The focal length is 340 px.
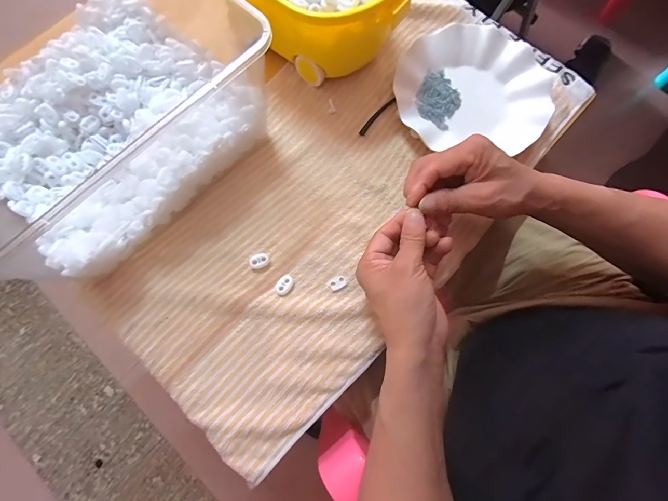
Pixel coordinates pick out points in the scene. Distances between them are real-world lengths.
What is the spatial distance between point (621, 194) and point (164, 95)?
0.48m

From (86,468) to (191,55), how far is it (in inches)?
35.68

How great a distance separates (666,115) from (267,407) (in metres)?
1.47

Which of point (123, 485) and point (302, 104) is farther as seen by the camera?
point (123, 485)

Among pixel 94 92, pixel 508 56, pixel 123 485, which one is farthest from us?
pixel 123 485

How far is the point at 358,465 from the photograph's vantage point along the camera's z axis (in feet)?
1.08

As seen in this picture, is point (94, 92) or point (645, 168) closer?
point (94, 92)

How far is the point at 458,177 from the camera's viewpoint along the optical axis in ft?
1.00

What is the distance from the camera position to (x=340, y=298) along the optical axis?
0.36 metres

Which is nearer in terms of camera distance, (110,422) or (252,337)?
(252,337)

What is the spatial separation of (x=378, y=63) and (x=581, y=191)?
28.7 centimetres

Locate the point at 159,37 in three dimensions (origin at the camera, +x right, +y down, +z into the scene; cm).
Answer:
(-20.0, -24.4, 39.4)

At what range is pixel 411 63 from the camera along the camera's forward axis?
0.42 meters

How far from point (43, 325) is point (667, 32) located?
7.631 ft

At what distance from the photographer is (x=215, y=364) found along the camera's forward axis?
35.0 cm

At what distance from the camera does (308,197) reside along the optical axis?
396 millimetres

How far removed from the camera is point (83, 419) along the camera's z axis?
2.597 feet

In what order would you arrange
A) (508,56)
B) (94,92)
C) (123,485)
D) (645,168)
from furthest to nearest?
(645,168) > (123,485) > (508,56) > (94,92)

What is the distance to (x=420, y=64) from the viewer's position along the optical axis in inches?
16.90

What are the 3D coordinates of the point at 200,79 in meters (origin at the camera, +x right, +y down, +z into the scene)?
(-0.146, -0.186, 0.375)

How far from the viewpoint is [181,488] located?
30.09 inches

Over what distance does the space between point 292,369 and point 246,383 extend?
4.9 cm

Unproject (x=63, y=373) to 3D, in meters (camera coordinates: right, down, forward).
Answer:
(-0.662, 0.301, 0.824)
